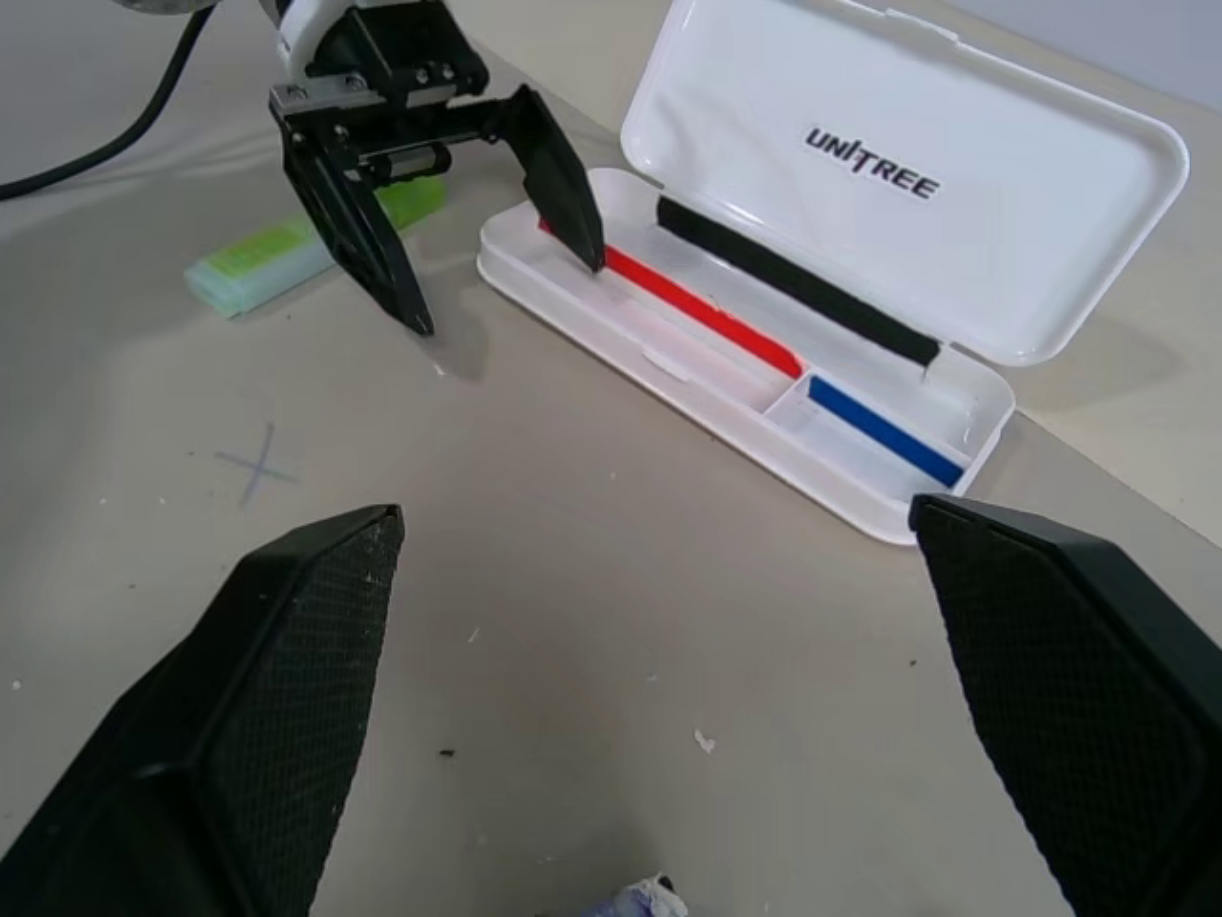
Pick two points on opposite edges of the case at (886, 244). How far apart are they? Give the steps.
Actual size ≈ 20.1 cm
Opposite edges: (641, 81), (1053, 355)
Size in pixels = sqrt((1053 - 641)^2 + (355 - 81)^2) = 495 px
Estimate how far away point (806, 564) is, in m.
0.23
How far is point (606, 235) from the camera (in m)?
0.36
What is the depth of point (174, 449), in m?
0.23
